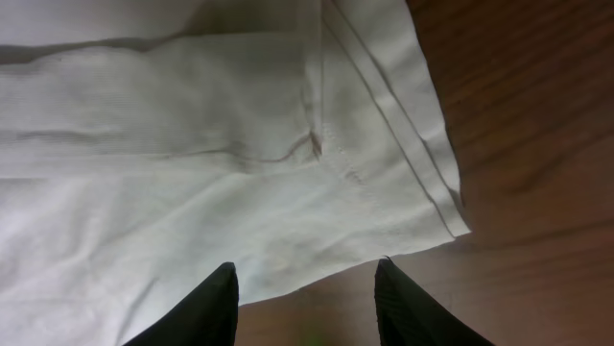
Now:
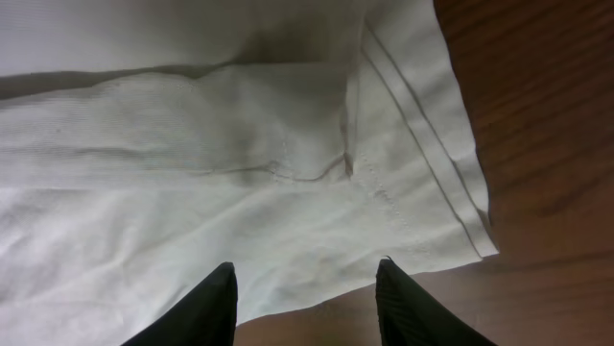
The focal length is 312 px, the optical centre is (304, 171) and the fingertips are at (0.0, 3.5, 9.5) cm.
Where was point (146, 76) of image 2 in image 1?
[91, 50]
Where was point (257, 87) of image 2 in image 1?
[211, 60]
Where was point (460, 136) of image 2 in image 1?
[429, 114]
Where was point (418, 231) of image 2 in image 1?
[391, 212]
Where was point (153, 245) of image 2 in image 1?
[119, 236]
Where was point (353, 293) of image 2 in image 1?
[330, 278]
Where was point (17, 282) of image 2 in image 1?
out of view
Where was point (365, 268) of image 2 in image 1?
[340, 253]
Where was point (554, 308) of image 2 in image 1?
[526, 285]
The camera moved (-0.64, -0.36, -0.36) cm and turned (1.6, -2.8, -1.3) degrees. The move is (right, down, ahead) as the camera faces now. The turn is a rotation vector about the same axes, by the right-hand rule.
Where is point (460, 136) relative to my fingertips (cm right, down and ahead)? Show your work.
Match in image 1: (429, 114)
Lens distortion: small, but the parallax is too slight for a reliable depth
Depth by eye ≈ 11.2 cm
Right of the camera = (x − centre x) × depth / focal length = (460 − 304) × 11.2 / 312 = 5.6 cm
Down from the camera = (y − centre y) × depth / focal length = (136 − 171) × 11.2 / 312 = -1.3 cm
Offset = (right, down, depth) − fingertips = (5.6, -1.3, 11.2) − (0.0, 3.5, 9.5) = (5.6, -4.8, 1.7) cm
Would the fingertips close on that exact spot? no
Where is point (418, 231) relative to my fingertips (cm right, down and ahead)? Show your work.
Match in image 1: (391, 212)
Lens distortion: small
Corrected for the turn = (391, 212) rotated by (-1.6, 2.8, 1.3) degrees = (407, 224)
Disparity in x = 407 − 418 = -11 px
Pixels from centre = 407 − 304 = 103 px
Depth = (focal length × move right − pixels from centre × move ahead) / disparity = (312 × (-0.64) − 103 × (-0.36)) / (-11) = (-199.68 − (-37.08)) / (-11) = -162.6 / (-11) = 14.8 cm
Right of the camera = (x − centre x) × depth / focal length = (418 − 304) × 14.8 / 312 = 5.4 cm
Down from the camera = (y − centre y) × depth / focal length = (231 − 171) × 14.8 / 312 = 2.8 cm
Offset = (right, down, depth) − fingertips = (5.4, 2.8, 14.8) − (0.0, 3.5, 9.5) = (5.4, -0.7, 5.3) cm
Would the fingertips close on that exact spot? no
